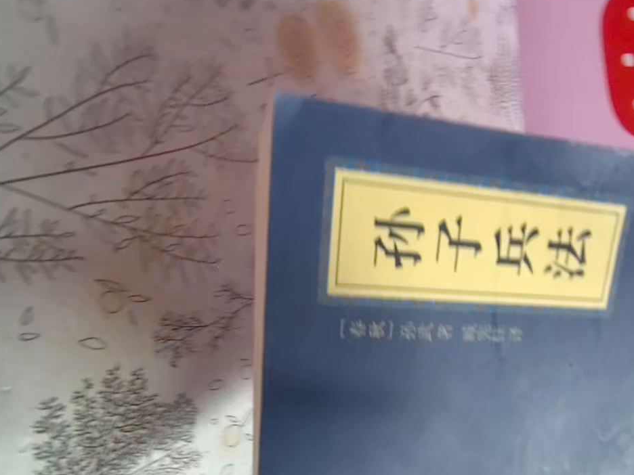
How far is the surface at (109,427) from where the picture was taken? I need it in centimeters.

It's about 15.2 cm away.

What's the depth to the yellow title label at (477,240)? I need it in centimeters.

Roughly 12.3 cm from the viewpoint.

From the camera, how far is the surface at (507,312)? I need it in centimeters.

I'd estimate 12.7 cm.

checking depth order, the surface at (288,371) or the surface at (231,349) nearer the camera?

The surface at (288,371) is closest.

